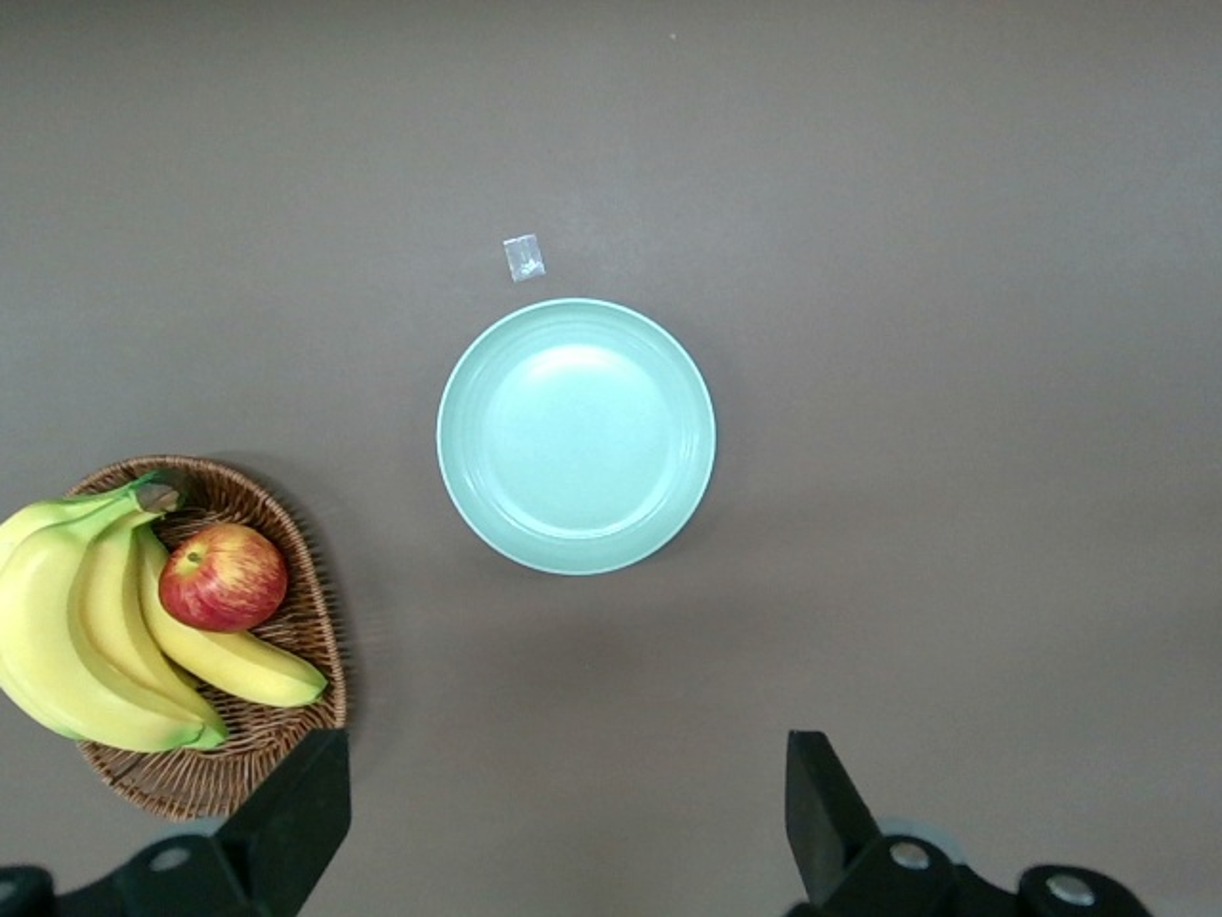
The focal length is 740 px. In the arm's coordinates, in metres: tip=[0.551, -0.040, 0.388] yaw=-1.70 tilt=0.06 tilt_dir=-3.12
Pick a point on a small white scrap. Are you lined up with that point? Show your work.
Small white scrap: at (524, 258)
Where the gripper would land: (599, 475)
Offset right in the picture: about -0.052 m
Offset up in the picture: about 0.158 m
Picture right, in the arm's axes = (cos(yaw), sin(yaw)) = (cos(-1.70), sin(-1.70)) = (-0.129, -0.992)
Picture up, in the arm's axes = (-sin(yaw), cos(yaw)) = (0.992, -0.129)
Move = offset right * picture right + offset up * picture up = -0.052 * (-0.129, -0.992) + 0.158 * (0.992, -0.129) = (0.163, 0.031) m
Goal = tip + move = (0.551, -0.040) + (0.163, 0.031) = (0.714, -0.009) m
Length of the move = sqrt(0.163^2 + 0.031^2) = 0.166 m
Lined up (within 0.02 m)? 0.166 >= 0.02, so no
